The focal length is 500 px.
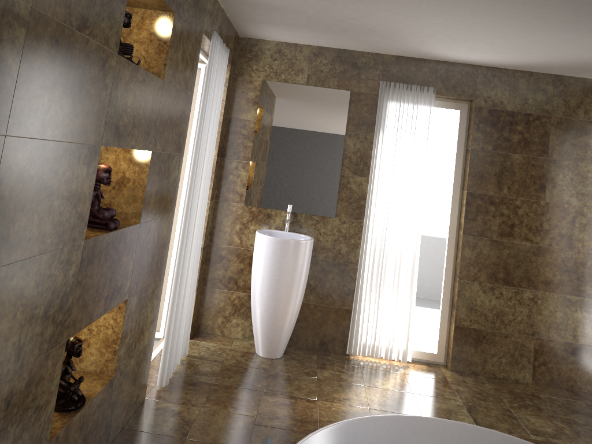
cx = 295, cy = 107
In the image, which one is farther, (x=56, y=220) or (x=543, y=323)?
(x=543, y=323)

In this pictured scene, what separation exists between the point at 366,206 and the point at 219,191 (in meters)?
1.24

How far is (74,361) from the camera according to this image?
238 centimetres

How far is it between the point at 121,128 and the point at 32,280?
27.3 inches

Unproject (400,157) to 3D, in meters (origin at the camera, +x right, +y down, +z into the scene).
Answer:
(0.88, 0.42, 4.17)

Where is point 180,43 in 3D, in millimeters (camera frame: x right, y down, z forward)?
(-630, -345, 2714)

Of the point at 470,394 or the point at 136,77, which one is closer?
the point at 136,77

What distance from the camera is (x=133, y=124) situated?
2200mm

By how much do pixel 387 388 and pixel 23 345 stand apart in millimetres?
2747

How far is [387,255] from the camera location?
4.06m

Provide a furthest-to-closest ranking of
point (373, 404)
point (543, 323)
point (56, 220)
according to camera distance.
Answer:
point (543, 323) → point (373, 404) → point (56, 220)

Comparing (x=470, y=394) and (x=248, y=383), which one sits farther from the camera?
(x=470, y=394)

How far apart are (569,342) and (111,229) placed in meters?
3.73

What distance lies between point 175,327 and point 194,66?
64.1 inches

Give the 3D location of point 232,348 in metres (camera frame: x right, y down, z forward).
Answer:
(-0.49, 1.86, 3.84)

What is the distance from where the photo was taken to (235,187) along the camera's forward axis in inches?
166

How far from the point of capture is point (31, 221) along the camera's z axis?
149 centimetres

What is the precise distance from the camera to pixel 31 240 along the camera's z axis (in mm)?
1507

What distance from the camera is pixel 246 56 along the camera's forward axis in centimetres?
436

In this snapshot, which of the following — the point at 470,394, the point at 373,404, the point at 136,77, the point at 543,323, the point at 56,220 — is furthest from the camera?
the point at 543,323

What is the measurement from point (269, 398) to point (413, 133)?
2.27 metres

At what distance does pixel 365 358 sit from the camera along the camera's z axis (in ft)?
13.1

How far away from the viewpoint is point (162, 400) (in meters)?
2.91
